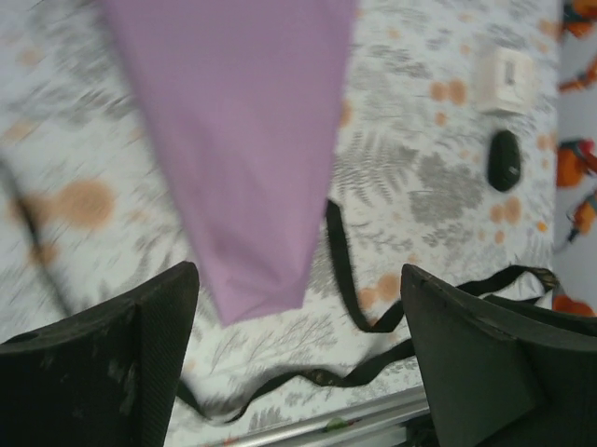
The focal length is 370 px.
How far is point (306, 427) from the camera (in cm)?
43.9
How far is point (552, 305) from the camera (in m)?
0.685
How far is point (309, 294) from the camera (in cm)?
43.4
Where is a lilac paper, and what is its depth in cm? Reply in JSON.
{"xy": [237, 79], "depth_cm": 37.0}
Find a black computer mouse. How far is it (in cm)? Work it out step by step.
Position in the image: (505, 169)
Opposite edges: (504, 129), (504, 191)
Span in pixels = 191 - 129 = 62 px
Physical span ≈ 9.6 cm
Distance from the camera = focal length × physical span / span in pixels = 370 × 9.6 / 62 = 57.3 cm
